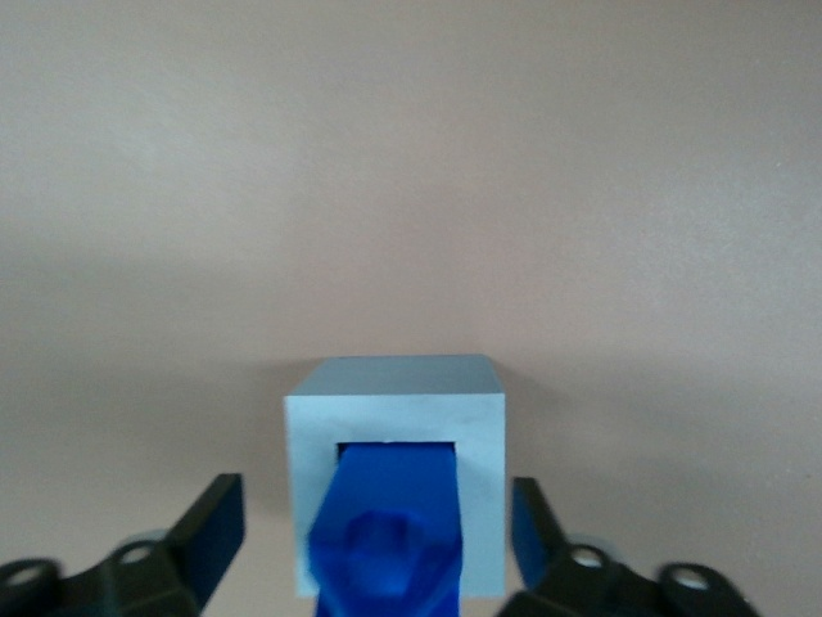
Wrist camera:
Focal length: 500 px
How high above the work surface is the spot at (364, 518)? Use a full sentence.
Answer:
Measured up from the work surface, the spot at (364, 518) is at 13.4 cm.
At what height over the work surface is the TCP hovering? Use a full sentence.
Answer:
The fingertips are 13.0 cm off the work surface.
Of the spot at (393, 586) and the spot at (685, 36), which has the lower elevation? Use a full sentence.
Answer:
Of the spot at (393, 586) and the spot at (685, 36), the spot at (685, 36) is lower.
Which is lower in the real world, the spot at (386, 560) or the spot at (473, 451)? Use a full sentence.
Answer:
Of the spot at (386, 560) and the spot at (473, 451), the spot at (473, 451) is lower.
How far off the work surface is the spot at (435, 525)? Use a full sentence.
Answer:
Relative to the work surface, the height of the spot at (435, 525) is 13.6 cm.
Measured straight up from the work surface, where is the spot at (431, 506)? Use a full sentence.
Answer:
The spot at (431, 506) is 12.5 cm above the work surface.
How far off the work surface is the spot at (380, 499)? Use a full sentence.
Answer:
The spot at (380, 499) is 12.3 cm above the work surface.
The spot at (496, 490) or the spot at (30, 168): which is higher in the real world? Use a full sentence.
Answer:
Of the spot at (496, 490) and the spot at (30, 168), the spot at (496, 490) is higher.
